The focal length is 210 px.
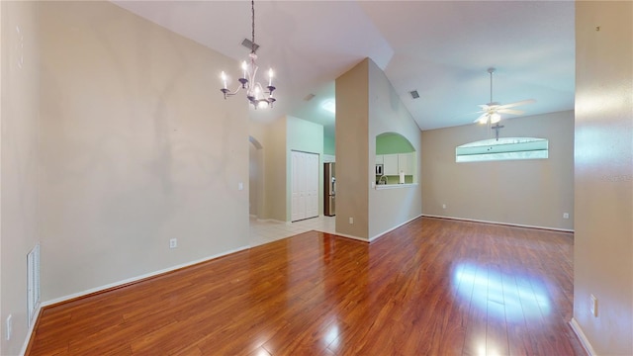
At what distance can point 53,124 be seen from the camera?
216 centimetres

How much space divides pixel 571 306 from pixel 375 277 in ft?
6.07

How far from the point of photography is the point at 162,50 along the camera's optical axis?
9.46 feet

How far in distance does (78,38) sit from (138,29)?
0.63 meters

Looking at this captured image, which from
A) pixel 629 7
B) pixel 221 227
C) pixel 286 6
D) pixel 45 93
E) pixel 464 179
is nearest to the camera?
pixel 629 7

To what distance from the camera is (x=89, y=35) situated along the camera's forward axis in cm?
237

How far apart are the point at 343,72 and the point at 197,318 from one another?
15.3 ft

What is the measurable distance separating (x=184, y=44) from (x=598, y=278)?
488 centimetres

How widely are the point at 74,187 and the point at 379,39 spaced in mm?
4627

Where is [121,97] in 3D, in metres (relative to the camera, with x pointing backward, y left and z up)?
(-2.56, 2.33, 0.96)

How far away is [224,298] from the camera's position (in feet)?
7.48

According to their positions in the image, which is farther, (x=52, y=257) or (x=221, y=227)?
(x=221, y=227)

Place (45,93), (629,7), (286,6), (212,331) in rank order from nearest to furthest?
(629,7) < (212,331) < (45,93) < (286,6)

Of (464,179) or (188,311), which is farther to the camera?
(464,179)

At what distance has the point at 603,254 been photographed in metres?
1.37

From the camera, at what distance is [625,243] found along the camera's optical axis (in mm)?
1168

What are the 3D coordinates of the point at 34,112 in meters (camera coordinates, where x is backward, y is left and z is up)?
(-1.95, 2.57, 0.60)

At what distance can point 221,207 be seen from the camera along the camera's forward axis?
3.51 meters

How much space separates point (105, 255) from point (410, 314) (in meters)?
3.34

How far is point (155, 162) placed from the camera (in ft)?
9.25

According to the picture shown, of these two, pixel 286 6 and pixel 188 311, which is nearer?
pixel 188 311

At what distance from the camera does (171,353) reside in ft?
5.10

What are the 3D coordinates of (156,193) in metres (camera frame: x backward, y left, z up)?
(-2.83, 2.11, -0.20)
